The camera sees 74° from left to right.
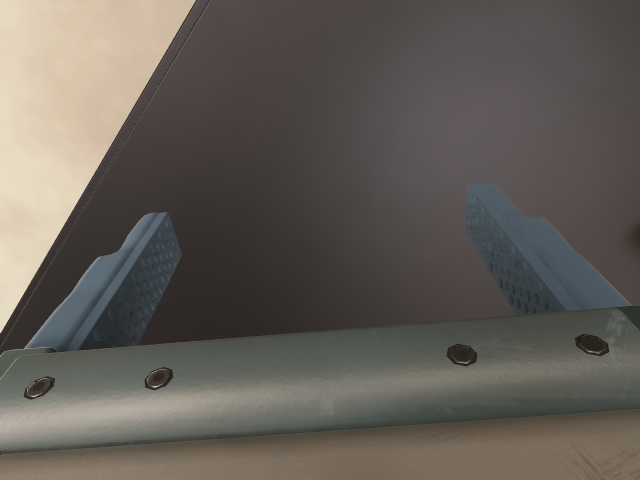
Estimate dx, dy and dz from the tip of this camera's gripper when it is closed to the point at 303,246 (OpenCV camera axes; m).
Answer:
(-0.014, 0.013, 0.225)

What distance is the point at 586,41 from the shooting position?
0.997 feet

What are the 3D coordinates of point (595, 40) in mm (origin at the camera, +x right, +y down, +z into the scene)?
(196, -142, 304)

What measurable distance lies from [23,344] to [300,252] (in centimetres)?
31.4

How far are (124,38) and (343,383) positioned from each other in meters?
1.117

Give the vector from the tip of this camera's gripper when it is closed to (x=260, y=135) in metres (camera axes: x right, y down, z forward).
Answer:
(-0.046, -0.075, 0.173)

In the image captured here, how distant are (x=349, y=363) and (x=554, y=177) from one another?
1.154ft

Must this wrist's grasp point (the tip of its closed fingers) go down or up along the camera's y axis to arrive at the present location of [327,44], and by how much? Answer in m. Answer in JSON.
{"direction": "up", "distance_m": 0.132}

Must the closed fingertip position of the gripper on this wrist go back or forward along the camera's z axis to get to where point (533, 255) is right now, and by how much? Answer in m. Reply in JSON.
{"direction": "back", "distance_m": 0.050}

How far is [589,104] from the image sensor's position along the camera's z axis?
0.326 metres

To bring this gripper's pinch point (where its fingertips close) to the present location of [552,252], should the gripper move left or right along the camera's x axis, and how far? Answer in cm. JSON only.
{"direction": "right", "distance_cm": 6.2}

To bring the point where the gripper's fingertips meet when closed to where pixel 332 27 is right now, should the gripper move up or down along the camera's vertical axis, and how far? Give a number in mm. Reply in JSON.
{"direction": "up", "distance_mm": 141}

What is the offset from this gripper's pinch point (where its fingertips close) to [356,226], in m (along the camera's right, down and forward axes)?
(0.033, -0.005, 0.215)

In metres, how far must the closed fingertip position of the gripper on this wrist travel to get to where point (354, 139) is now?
0.192

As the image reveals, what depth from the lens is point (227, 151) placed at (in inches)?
13.51

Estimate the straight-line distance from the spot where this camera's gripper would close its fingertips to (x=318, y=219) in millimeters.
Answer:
212

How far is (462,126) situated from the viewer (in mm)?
334

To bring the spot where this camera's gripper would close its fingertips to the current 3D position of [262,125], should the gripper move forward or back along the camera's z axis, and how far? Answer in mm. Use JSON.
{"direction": "forward", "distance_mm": 169}

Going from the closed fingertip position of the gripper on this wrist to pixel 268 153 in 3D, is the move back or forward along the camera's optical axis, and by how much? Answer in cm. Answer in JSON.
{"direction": "forward", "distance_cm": 18.0}

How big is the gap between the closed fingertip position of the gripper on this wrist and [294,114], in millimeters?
188
